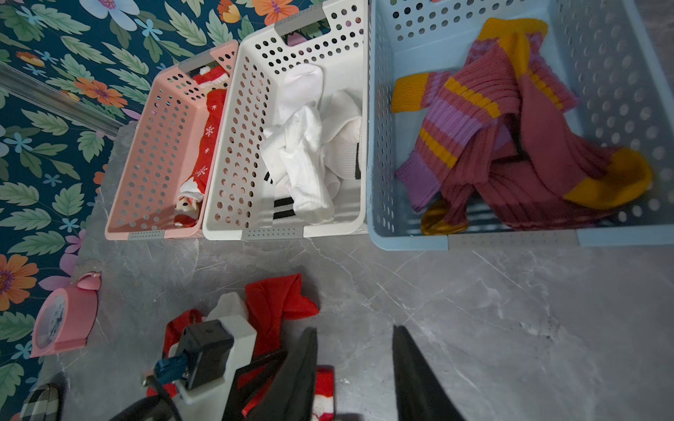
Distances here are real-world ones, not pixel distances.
**Question:** The spot at [411, 326] is how far from the spot at [476, 170]?
**Answer:** Around 0.162 metres.

**Question:** How far from the camera would you say the blue basket @ [401, 242] is?
**Answer:** 0.197 metres.

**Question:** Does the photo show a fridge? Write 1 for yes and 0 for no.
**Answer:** 0

